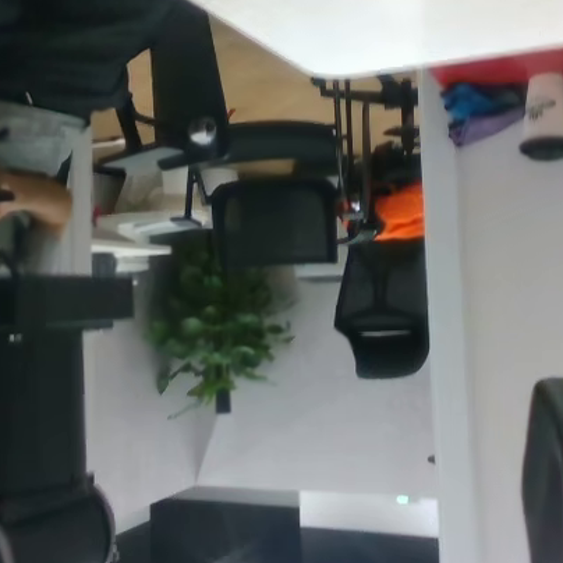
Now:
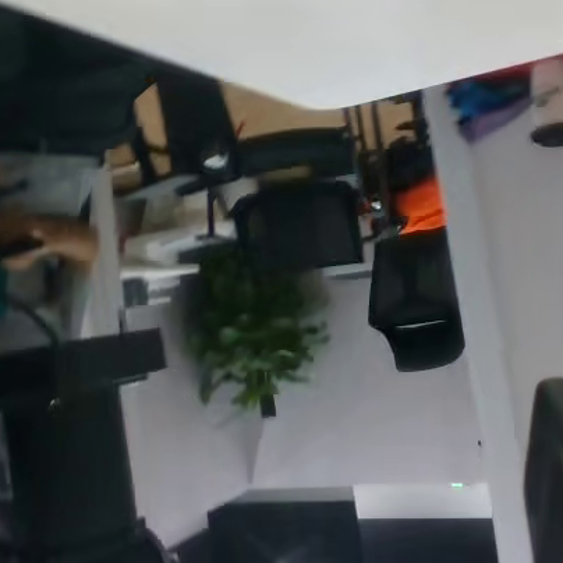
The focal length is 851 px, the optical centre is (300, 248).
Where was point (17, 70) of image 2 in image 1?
[11, 15]
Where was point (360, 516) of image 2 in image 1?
[302, 523]
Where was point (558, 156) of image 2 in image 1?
[544, 171]
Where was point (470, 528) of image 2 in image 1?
[412, 546]
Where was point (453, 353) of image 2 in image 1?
[415, 365]
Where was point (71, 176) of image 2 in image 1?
[54, 133]
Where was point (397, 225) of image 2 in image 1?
[374, 229]
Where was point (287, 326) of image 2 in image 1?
[252, 323]
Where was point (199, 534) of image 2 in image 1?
[141, 527]
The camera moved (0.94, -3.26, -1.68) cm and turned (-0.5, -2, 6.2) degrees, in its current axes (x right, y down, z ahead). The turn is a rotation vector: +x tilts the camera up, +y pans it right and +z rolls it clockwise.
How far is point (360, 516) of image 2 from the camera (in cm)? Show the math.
Match in image 1: (302, 523)
Lens distortion: small
With the camera's turn undone = (302, 523) rotated by (0.5, 2, -6.2) degrees = (361, 512)
Disparity in y = 512 - 516 = -4 px, too small to triangulate
Estimated depth ≈ 404.5 cm
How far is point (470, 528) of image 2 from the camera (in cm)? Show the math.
Match in image 1: (412, 546)
Lens distortion: small
With the camera's turn undone = (412, 546) rotated by (0.5, 2, -6.2) degrees = (473, 524)
Disparity in y = 524 - 528 = -4 px, too small to triangulate
Estimated depth ≈ 385.3 cm
